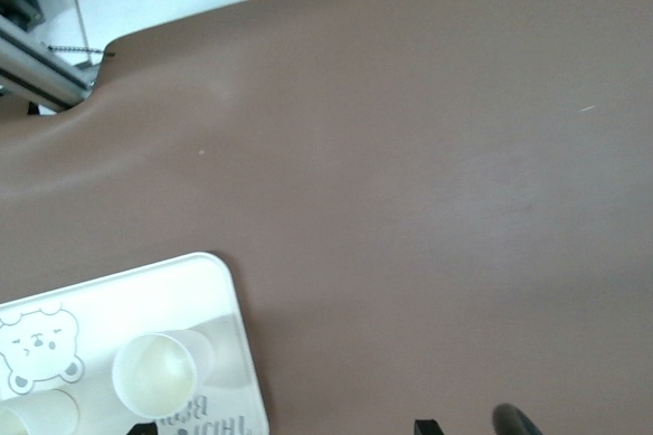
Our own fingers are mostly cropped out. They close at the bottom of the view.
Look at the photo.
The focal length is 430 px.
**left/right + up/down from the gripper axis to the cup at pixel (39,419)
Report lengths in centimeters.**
24.9 cm to the left, 11.0 cm down

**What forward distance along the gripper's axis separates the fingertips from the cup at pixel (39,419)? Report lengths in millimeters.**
about 235 mm

